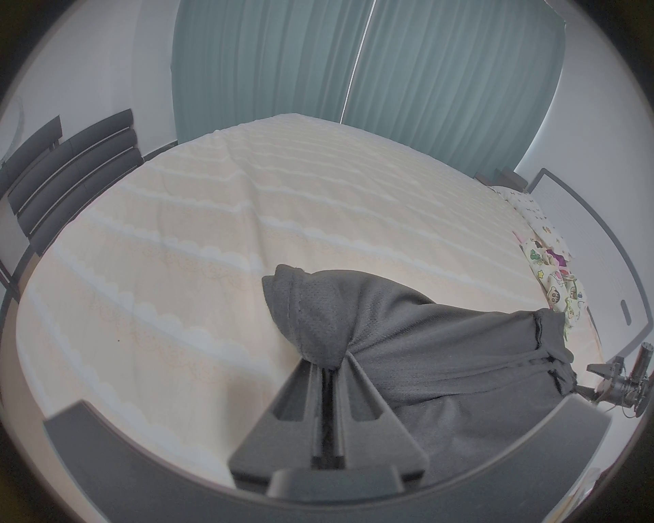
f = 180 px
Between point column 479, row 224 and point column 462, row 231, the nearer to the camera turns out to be point column 462, row 231.
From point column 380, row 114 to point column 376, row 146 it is 0.788 meters.
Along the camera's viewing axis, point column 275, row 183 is 0.255 meters out.
